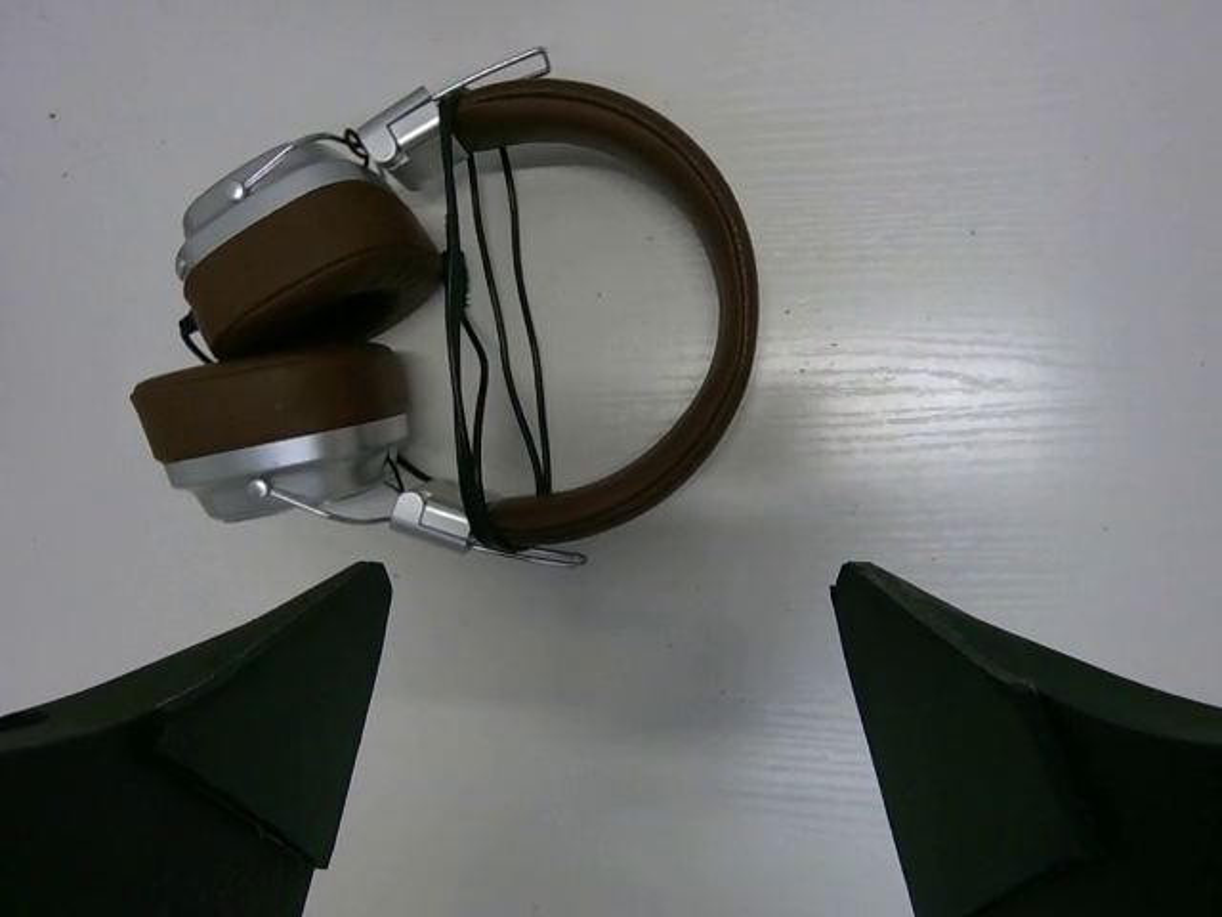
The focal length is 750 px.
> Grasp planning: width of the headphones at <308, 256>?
The headphones at <308, 256>: about 17 cm.
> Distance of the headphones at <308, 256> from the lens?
I'd estimate 21 cm.
